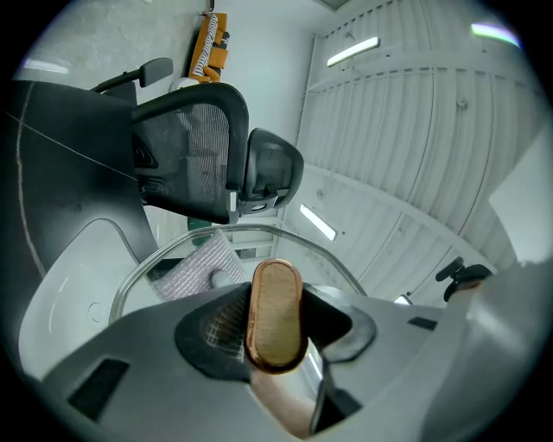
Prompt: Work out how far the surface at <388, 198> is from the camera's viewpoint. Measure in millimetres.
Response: 1312 millimetres

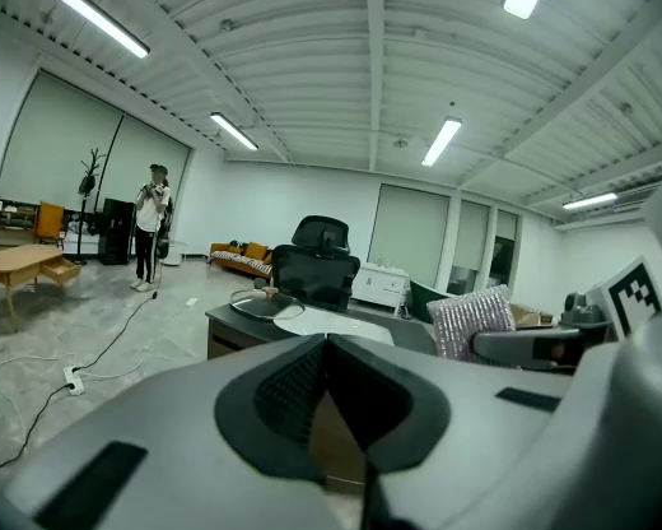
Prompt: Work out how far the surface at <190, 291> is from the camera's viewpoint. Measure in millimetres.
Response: 2389 millimetres

